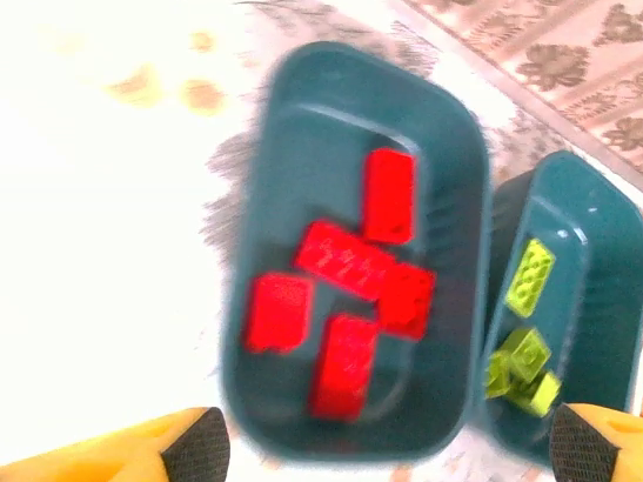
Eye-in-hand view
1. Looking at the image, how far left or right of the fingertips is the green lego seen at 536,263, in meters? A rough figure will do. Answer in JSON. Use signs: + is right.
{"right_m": 0.14}
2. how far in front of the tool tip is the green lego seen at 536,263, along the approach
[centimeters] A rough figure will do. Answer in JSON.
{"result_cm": 30}
